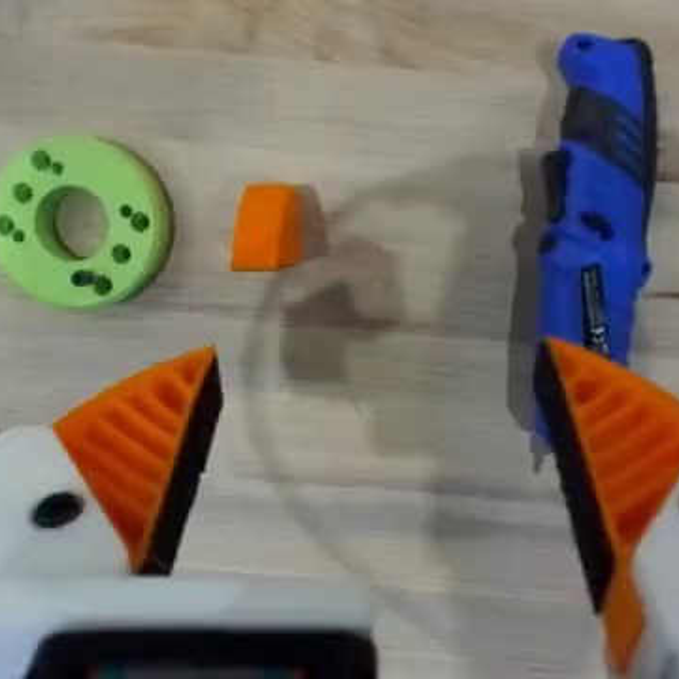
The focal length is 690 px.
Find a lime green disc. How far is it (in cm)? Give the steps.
Location: (66, 163)
Edge pixels: (80, 136), (80, 308)
Size in pixels = 308 - 136 = 172 px
True size ~ 8.6 cm
Depth = focal length * true size / size in pixels = 690 * 8.6 / 172 = 34.5 cm
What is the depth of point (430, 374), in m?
0.375
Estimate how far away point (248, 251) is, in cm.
28.4
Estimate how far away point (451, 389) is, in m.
0.376
